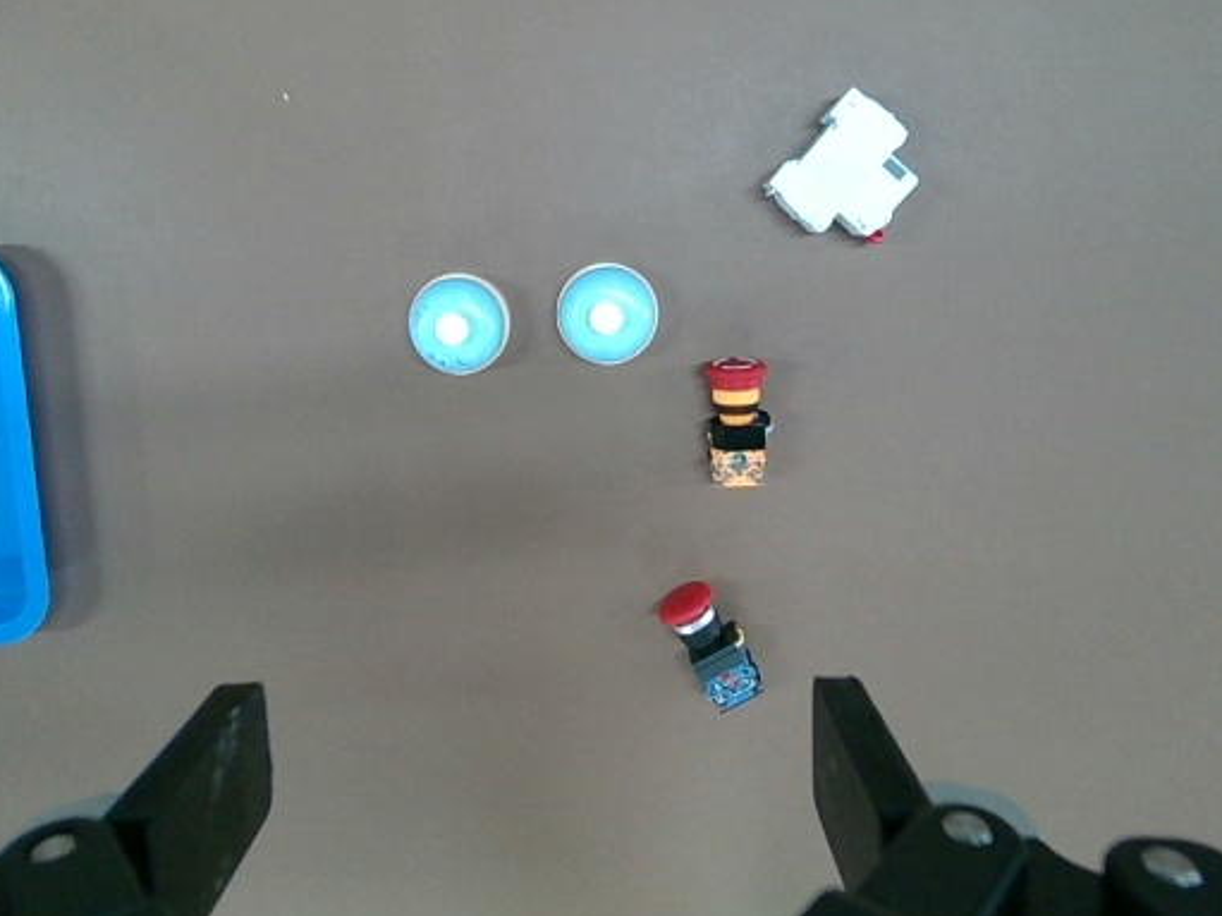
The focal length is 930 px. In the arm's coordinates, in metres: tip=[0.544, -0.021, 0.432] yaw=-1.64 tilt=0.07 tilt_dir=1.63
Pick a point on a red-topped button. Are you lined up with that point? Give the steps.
Red-topped button: at (687, 601)
Going straight down, the gripper lands at: (624, 368)
Offset right in the picture: about 0.039 m
Offset up in the picture: about -0.149 m
Picture right, in the arm's axes = (cos(yaw), sin(yaw)) = (cos(-1.64), sin(-1.64)) = (-0.069, -0.998)
Picture up, in the arm's axes = (-sin(yaw), cos(yaw)) = (0.998, -0.069)
Move = offset right * picture right + offset up * picture up = 0.039 * (-0.069, -0.998) + (-0.149) * (0.998, -0.069) = (-0.151, -0.029) m
Goal = tip + move = (0.544, -0.021) + (-0.151, -0.029) = (0.393, -0.050) m
Distance to move = sqrt((-0.151)^2 + (-0.029)^2) = 0.154 m
Lined up (within 0.02 m)? 0.154 >= 0.02, so no
